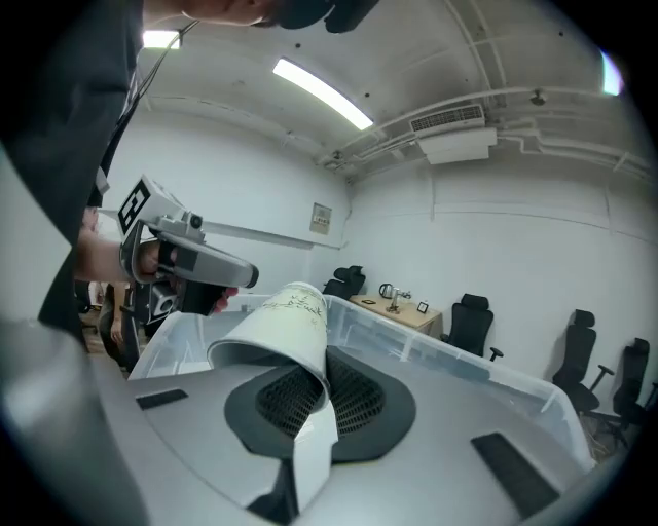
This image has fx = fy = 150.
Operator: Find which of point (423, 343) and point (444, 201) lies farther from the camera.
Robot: Point (444, 201).
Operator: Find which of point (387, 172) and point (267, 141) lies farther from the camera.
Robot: Point (387, 172).
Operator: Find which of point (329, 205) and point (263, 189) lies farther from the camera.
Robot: Point (329, 205).
